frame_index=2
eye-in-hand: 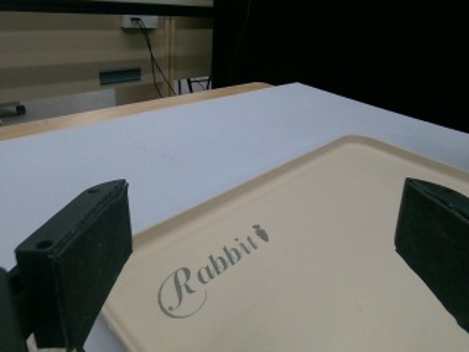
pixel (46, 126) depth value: 419 millimeters.
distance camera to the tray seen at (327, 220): 271 millimeters.
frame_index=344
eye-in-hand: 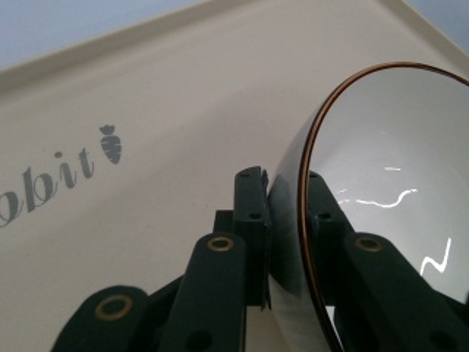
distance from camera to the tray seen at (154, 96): 161 millimeters.
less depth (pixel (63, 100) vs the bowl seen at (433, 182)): The bowl seen at (433, 182).
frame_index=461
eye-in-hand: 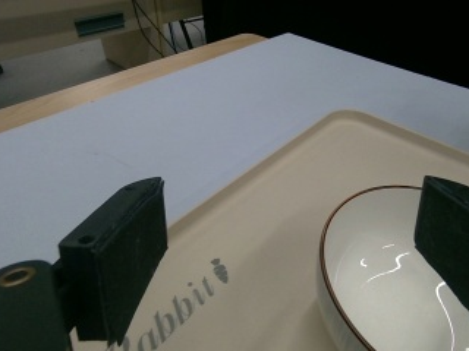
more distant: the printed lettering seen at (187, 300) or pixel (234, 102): Pixel (234, 102).
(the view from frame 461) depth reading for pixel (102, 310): 65 millimeters.
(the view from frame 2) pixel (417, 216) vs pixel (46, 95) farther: Pixel (46, 95).
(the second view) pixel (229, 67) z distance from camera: 184 millimeters.
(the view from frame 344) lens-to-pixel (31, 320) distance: 109 millimeters.
